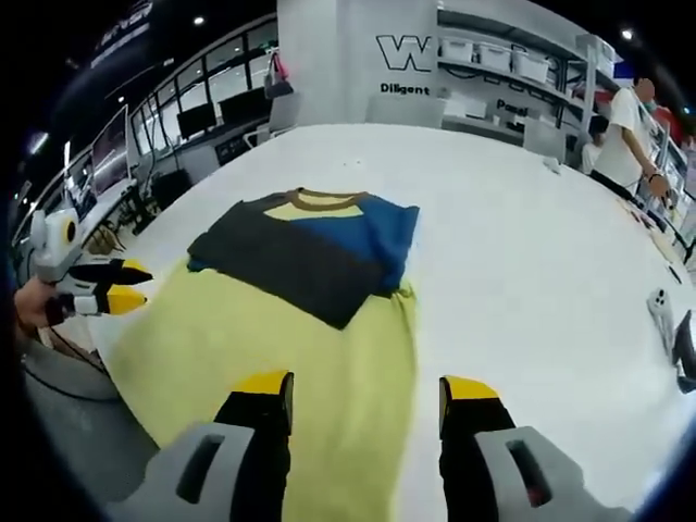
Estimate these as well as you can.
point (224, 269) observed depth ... 26.2 centimetres.
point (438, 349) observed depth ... 18.4 centimetres.
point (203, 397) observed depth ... 15.0 centimetres.
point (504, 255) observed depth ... 26.3 centimetres.
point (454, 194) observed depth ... 37.9 centimetres.
